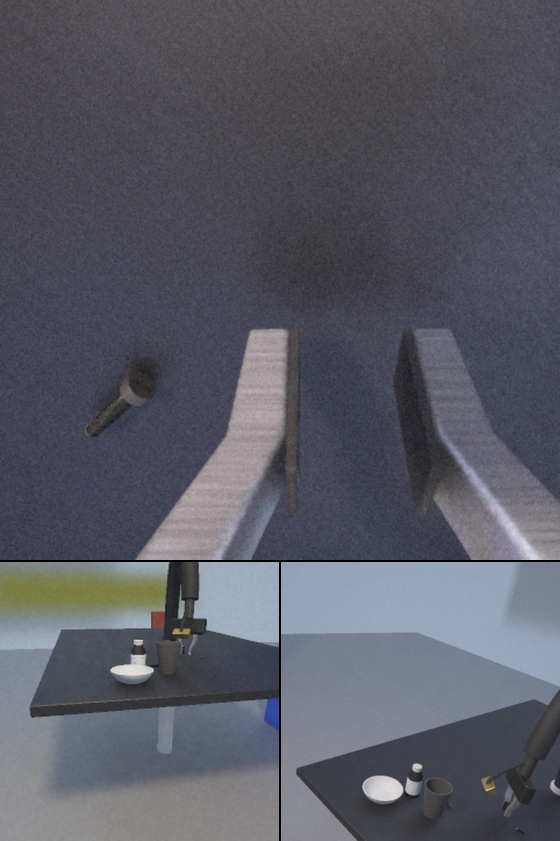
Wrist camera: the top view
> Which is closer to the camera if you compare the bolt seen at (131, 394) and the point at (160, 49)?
the point at (160, 49)
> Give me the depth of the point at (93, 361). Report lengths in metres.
0.143 m
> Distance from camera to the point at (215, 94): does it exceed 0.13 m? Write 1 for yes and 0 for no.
0
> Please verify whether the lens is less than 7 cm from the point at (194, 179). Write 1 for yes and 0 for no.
0
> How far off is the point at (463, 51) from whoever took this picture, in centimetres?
8.9 cm
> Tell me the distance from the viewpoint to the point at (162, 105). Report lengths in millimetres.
101 mm
